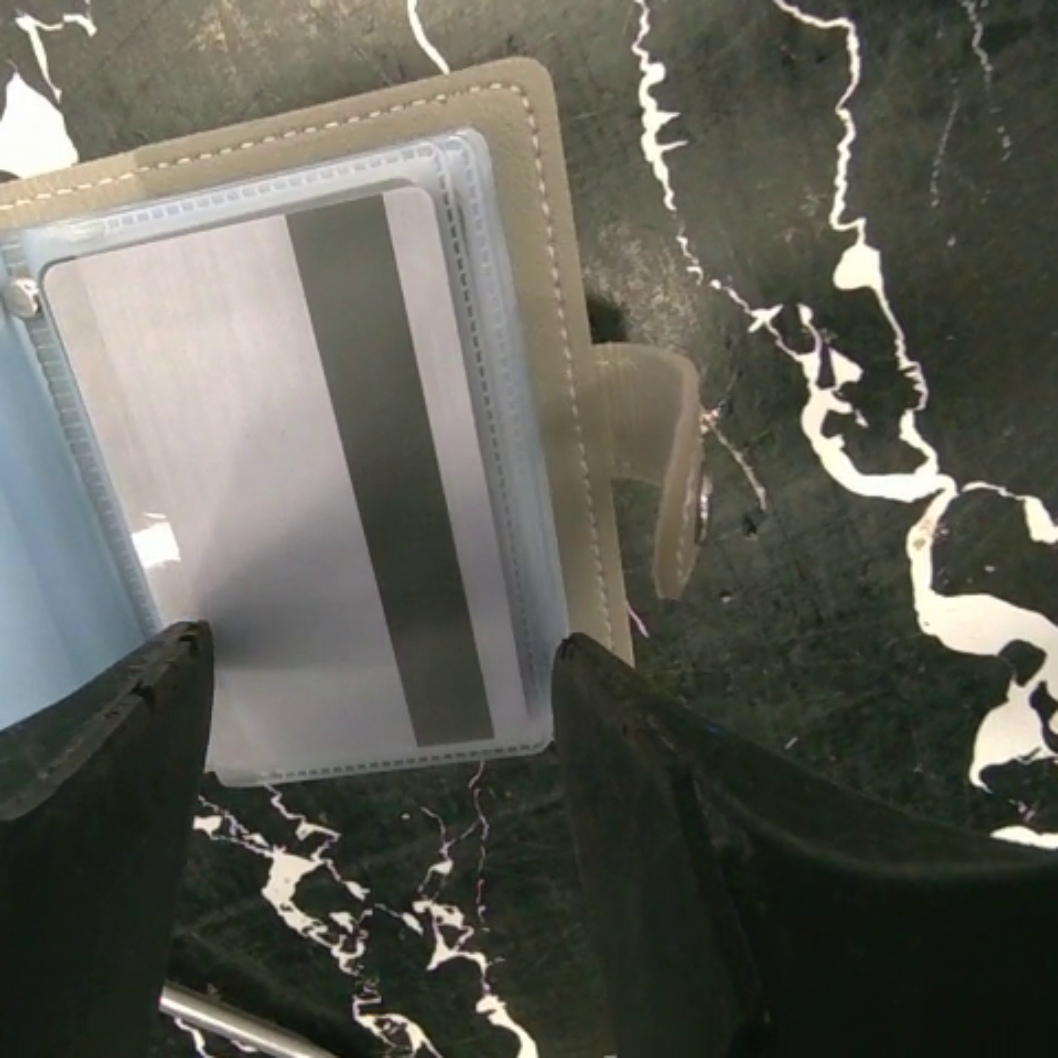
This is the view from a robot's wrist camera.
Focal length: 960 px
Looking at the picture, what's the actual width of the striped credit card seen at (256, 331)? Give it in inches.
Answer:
2.1 inches
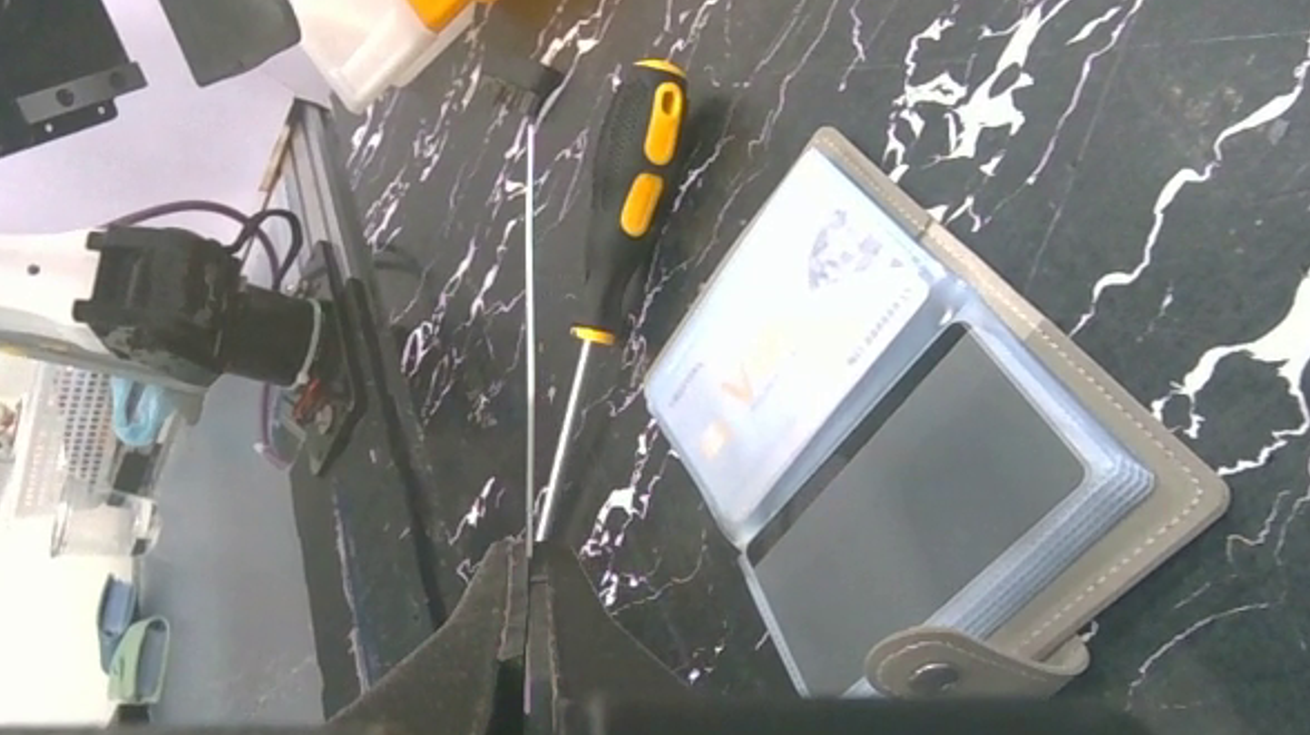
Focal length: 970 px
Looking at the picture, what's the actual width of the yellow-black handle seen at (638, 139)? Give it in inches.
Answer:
1.0 inches
